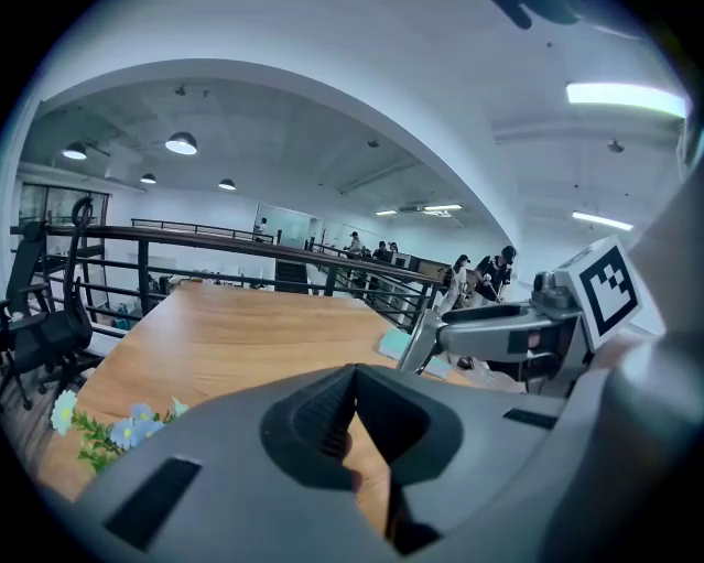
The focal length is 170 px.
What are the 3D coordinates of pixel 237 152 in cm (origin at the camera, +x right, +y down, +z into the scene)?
(-344.0, -387.9, 363.1)

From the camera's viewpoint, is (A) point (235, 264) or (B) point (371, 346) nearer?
(B) point (371, 346)

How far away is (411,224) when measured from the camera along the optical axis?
5255 mm

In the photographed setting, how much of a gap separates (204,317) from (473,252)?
5.164 metres

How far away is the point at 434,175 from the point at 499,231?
1954mm

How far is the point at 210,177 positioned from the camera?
145.38 inches

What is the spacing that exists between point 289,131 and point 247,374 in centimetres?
447.5

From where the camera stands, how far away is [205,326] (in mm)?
401

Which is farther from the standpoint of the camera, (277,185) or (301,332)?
(277,185)

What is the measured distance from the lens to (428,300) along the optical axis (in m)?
1.830

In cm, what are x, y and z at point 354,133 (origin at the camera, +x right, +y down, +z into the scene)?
(4.6, -294.9, 266.1)

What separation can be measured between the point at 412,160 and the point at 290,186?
3.885 metres

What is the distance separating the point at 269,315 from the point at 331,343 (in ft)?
0.872

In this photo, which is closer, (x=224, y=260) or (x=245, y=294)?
(x=245, y=294)

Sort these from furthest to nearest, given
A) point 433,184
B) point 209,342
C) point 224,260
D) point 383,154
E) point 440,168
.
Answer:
1. point 224,260
2. point 433,184
3. point 383,154
4. point 440,168
5. point 209,342

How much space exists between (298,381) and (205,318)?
1.902 ft

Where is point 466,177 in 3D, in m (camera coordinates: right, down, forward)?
(1.258, -1.137, 1.433)

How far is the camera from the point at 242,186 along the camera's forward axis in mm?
4220

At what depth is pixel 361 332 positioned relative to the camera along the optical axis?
25.88 inches

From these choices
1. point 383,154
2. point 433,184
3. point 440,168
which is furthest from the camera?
point 433,184

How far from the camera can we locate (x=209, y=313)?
471 millimetres

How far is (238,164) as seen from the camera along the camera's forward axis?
12.766ft

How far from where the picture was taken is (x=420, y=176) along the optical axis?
349.3cm
